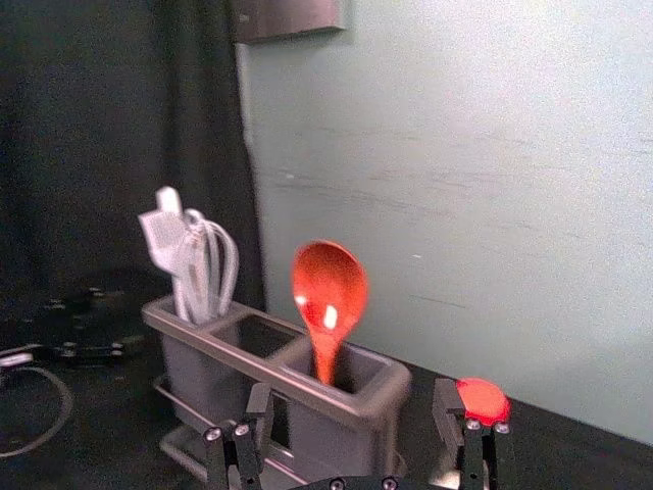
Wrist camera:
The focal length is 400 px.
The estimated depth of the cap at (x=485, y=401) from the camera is 222 mm.
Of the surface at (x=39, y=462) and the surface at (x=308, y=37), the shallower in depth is the surface at (x=39, y=462).
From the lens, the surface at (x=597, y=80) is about 587 mm away.
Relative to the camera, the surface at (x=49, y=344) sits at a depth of 388 mm.
